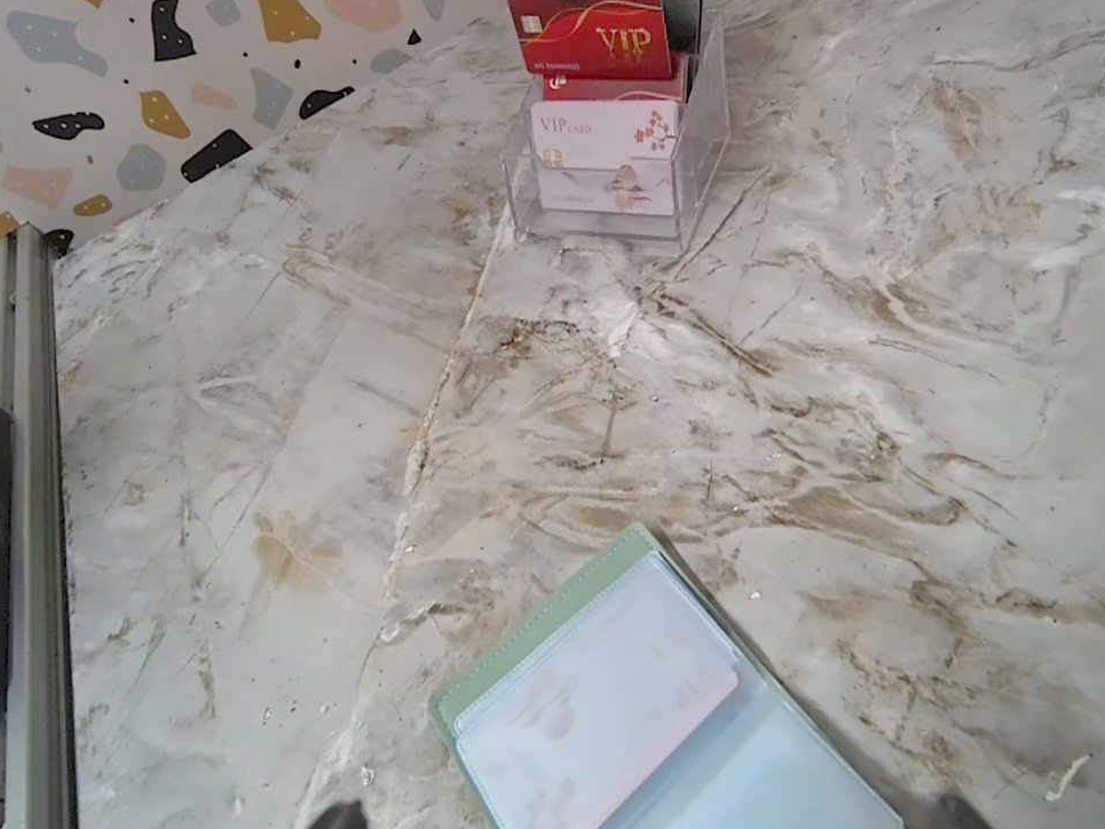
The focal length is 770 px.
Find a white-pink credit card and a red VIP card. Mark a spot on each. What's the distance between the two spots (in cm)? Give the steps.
White-pink credit card: pixel (597, 711), depth ≈ 26.8 cm
Red VIP card: pixel (597, 33), depth ≈ 39.7 cm
Difference in the image plane ≈ 27.8 cm
Depth difference = 39.7 - 26.8 = 12.9 cm
Straight-line distance = √(difference in the image plane² + depth difference²) = √(27.8² + 12.9²) = 30.6 cm
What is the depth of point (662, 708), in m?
0.263
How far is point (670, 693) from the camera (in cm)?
26.5
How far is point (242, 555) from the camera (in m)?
0.360
